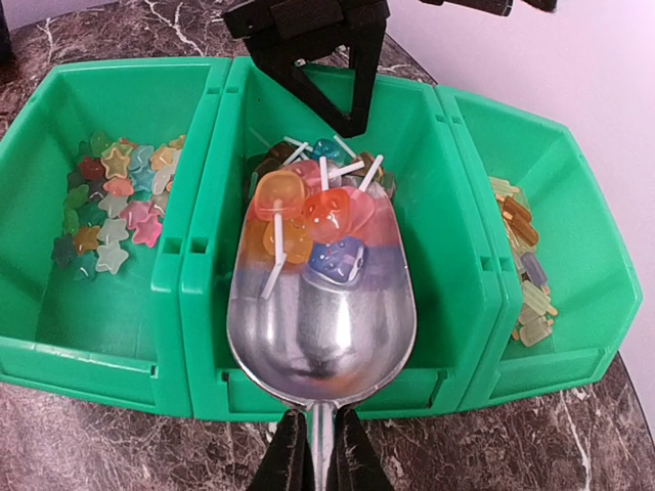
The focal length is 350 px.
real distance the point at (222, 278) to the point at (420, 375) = 93 millimeters
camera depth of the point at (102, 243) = 187 millimeters
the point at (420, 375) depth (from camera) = 141 millimeters
